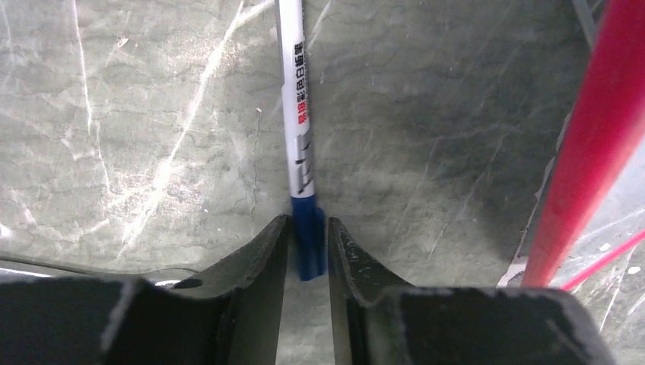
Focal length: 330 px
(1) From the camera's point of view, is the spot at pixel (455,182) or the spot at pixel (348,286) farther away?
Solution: The spot at pixel (455,182)
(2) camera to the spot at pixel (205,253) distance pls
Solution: 5.9 in
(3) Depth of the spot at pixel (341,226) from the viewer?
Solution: 5.0 in
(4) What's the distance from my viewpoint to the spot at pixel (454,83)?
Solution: 5.8 in
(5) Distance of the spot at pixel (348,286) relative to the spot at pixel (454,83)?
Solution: 4.5 in
